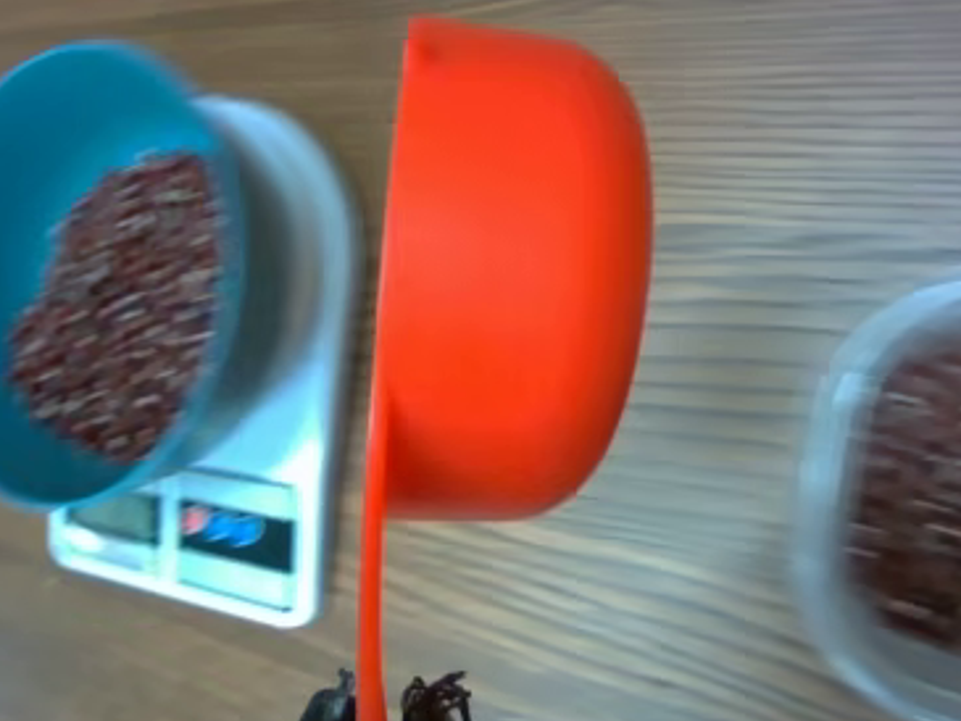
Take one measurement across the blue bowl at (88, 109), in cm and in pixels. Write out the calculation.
Real span ≈ 16.5 cm
Opposite edges: (76, 46), (76, 501)
Span in the image = 501 - 46 = 455 px
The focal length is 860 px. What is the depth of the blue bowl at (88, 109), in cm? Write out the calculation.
Depth = focal length · real span / span in the image = 860 · 16.5 / 455 = 31.2 cm
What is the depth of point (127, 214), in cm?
36.3
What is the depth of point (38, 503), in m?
0.30
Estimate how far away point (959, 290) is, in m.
0.20
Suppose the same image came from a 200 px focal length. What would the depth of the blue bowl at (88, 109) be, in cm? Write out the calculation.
Depth = focal length · real span / span in the image = 200 · 16.5 / 455 = 7.3 cm
